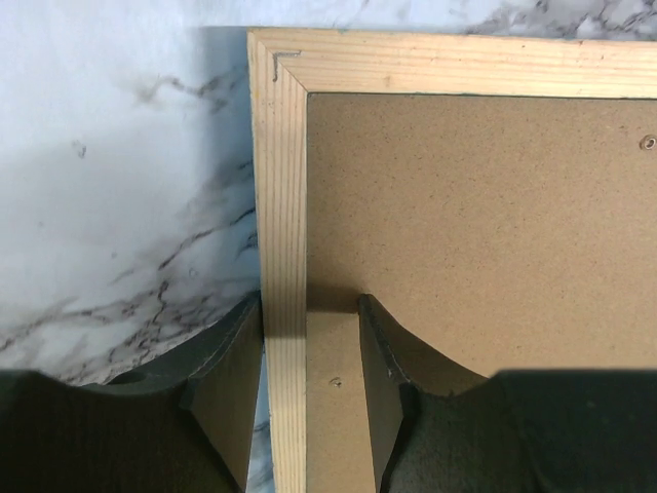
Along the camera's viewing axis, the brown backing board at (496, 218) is 14.2 cm out.
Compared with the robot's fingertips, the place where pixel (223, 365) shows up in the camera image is lower.
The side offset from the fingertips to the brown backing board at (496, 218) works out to 6.5 cm to the right.
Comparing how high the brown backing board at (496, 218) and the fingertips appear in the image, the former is higher.
